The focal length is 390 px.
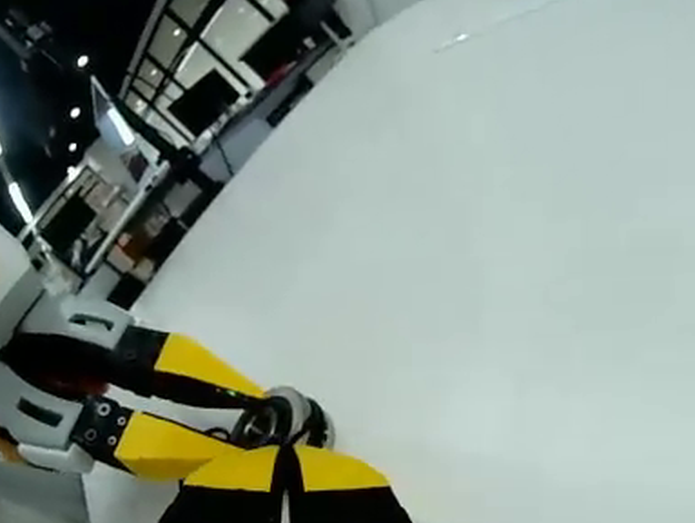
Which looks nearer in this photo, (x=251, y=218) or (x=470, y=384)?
(x=470, y=384)

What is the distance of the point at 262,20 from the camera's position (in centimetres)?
267.0

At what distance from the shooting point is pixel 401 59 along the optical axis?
0.494 m

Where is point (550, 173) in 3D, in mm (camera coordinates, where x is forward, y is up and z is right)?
(163, 41, 99)

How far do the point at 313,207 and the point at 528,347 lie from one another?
236 millimetres

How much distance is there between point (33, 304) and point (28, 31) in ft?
2.630

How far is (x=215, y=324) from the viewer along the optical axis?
0.950ft

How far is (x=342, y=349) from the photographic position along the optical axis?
17.7 cm

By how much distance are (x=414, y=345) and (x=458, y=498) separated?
0.067m

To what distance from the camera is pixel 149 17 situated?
2696mm

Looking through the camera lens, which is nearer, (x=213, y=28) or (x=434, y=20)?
(x=434, y=20)

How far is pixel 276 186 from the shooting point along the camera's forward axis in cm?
44.3

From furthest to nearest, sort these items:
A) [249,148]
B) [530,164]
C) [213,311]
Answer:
[249,148] > [213,311] > [530,164]

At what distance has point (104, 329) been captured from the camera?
145 mm

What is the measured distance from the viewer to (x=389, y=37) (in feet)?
2.367

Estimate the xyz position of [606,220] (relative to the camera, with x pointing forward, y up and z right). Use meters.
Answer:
(0.125, 0.015, 0.103)

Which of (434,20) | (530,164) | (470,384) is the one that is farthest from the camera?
(434,20)

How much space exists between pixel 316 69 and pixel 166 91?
8.042 ft

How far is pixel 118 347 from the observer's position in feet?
0.467

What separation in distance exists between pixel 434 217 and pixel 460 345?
3.36 inches

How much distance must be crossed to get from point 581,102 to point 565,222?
0.094 metres

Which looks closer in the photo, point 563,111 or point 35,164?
point 563,111

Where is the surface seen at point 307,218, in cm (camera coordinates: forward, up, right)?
(31.2, 3.5, -3.2)
